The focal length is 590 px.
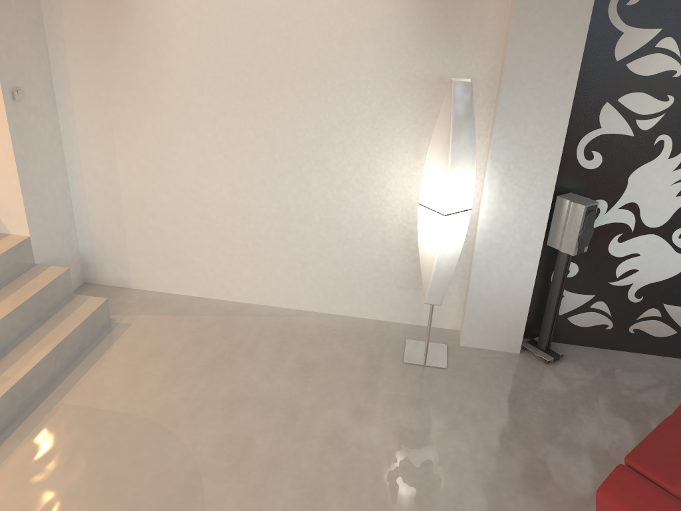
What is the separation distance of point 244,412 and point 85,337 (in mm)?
1243

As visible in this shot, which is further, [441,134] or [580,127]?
[580,127]

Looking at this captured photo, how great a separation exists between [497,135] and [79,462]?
285 cm

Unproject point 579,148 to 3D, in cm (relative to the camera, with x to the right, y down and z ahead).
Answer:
(145, -65, 357)

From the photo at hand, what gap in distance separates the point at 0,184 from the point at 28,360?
47.4 inches

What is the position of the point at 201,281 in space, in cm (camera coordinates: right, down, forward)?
(-105, 20, 443)

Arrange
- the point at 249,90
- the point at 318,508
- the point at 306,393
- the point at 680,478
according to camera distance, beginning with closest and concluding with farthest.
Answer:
the point at 680,478 < the point at 318,508 < the point at 306,393 < the point at 249,90

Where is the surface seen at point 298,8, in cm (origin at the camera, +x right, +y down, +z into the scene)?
(-25, -147, 351)

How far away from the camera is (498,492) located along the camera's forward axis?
9.50ft

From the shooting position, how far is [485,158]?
3.69 metres

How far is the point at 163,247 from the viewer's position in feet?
14.3

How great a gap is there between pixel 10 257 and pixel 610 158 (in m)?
3.78

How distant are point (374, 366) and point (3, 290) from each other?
236 centimetres

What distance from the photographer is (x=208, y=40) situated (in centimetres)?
367

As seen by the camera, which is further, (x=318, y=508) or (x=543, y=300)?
(x=543, y=300)

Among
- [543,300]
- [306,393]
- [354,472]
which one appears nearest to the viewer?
[354,472]

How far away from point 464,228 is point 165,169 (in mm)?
2086

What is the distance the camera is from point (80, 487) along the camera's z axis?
2804mm

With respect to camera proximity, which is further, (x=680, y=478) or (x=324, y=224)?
(x=324, y=224)

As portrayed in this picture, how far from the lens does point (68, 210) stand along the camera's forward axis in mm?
4295

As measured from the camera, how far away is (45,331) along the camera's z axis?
3616mm

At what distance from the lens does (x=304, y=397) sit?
3.48 m

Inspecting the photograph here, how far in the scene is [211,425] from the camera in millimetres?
3228
